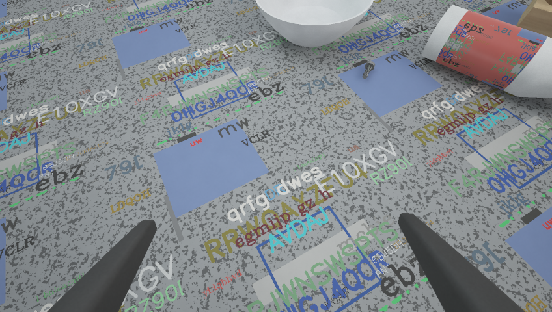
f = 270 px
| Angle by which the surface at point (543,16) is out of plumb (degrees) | 0 deg |
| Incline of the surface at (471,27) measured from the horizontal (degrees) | 31 deg |
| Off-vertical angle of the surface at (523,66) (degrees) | 27 deg |
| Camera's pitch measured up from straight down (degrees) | 32 deg |
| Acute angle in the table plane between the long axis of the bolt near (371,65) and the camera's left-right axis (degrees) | 63 deg |
